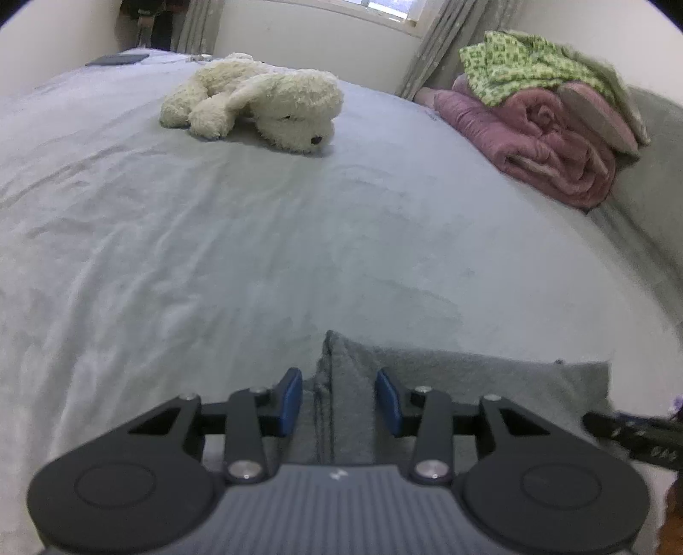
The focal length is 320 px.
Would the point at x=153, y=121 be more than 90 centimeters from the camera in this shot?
No
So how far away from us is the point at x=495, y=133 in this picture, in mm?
Around 743 millimeters
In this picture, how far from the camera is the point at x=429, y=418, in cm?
Around 7.5 centimeters
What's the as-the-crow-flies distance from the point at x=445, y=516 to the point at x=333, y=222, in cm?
Around 27.2 centimeters
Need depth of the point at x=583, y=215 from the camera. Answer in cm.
Around 77.7 centimeters
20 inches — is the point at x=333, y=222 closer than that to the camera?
Yes
